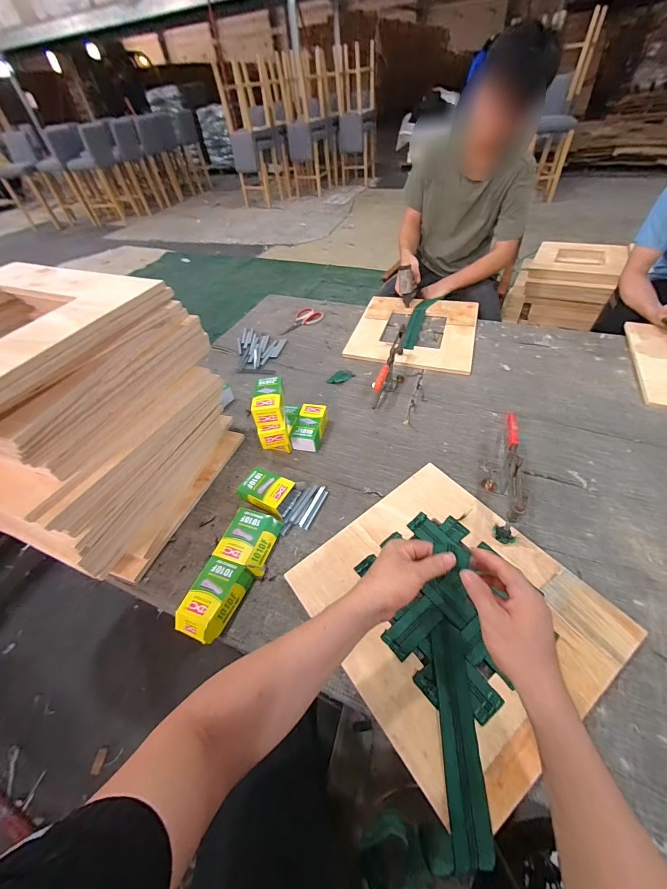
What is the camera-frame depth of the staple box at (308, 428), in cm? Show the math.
Edge pixels: (315, 404), (302, 451)
Real size across the line of sight ≈ 12.7 cm
Size in pixels = √((315 - 302)² + (451 - 404)²) = 49 px
Focal length ≈ 330 px
Depth = focal length · real size / size in pixels = 330 · 12.7 / 49 = 85.5 cm
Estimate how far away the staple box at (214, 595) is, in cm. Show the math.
Edge pixels: (234, 564), (188, 637)
Real size across the line of sight ≈ 15.4 cm
Size in pixels = √((234 - 188)² + (637 - 564)²) = 86 px
Depth = focal length · real size / size in pixels = 330 · 15.4 / 86 = 59.1 cm
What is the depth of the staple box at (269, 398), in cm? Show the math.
Edge pixels: (267, 377), (267, 422)
Real size across the line of sight ≈ 10.9 cm
Size in pixels = 422 - 377 = 45 px
Depth = focal length · real size / size in pixels = 330 · 10.9 / 45 = 79.9 cm
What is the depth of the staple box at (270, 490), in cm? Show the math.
Edge pixels: (243, 480), (286, 502)
Real size across the line of sight ≈ 10.7 cm
Size in pixels = √((286 - 243)² + (502 - 480)²) = 48 px
Depth = focal length · real size / size in pixels = 330 · 10.7 / 48 = 73.6 cm
